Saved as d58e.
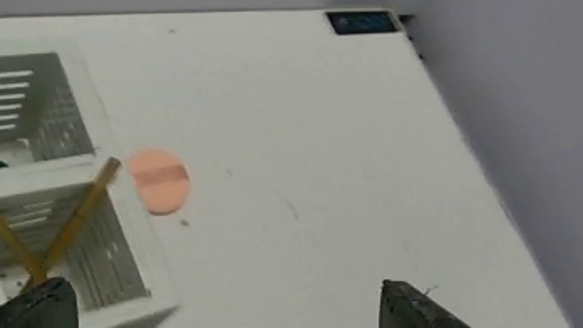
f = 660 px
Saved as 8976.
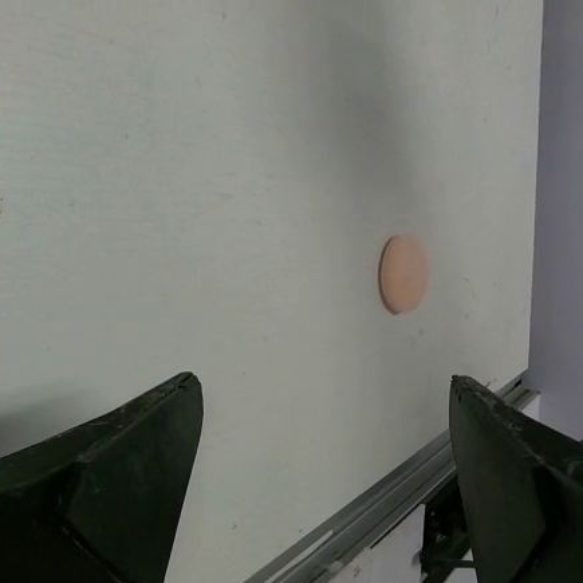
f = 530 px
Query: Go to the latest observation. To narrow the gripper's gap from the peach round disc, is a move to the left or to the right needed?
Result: right
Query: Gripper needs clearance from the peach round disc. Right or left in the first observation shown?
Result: right
